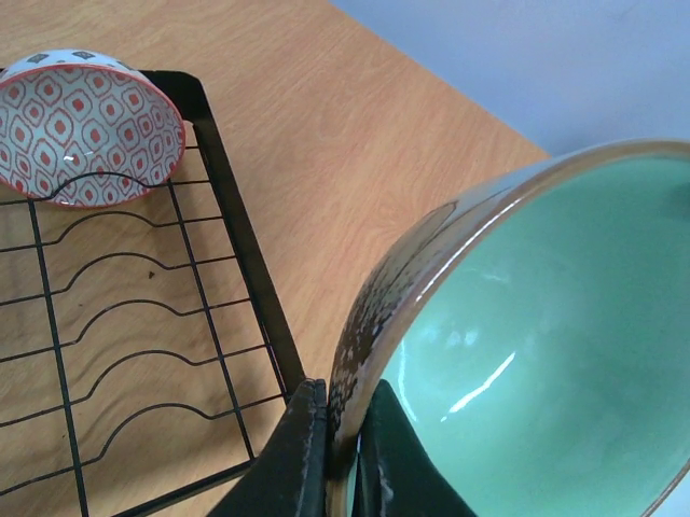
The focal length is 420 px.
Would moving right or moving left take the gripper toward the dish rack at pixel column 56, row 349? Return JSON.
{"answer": "left"}

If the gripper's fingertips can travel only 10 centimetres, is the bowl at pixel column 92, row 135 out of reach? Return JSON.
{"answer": true}

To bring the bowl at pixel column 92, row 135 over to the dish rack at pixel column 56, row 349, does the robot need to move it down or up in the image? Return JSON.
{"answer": "down"}

